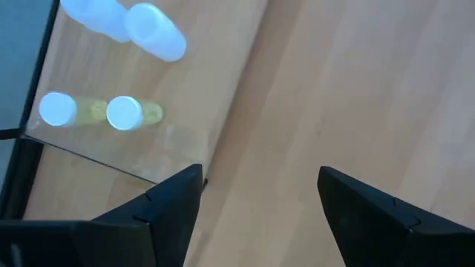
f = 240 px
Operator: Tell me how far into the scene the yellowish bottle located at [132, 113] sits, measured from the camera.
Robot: 18.7 centimetres
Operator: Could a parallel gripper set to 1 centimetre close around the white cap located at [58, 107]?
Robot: No
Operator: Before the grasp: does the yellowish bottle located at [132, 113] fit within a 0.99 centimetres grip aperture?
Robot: No
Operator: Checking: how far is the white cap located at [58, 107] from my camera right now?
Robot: 18.7 centimetres
